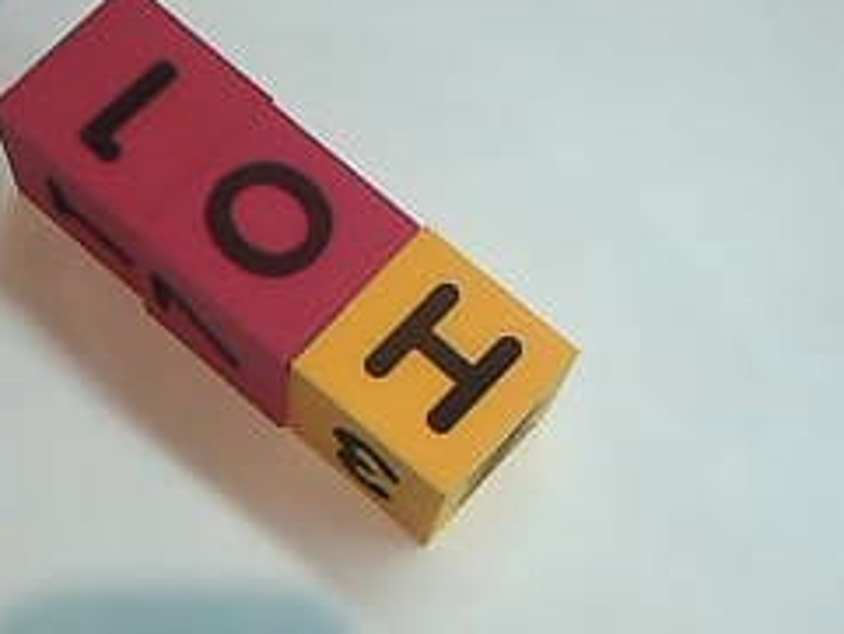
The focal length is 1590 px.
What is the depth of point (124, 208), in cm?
37.2
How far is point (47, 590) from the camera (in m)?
0.409
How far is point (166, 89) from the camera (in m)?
0.379
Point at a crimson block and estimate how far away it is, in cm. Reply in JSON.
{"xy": [271, 236], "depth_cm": 36.9}
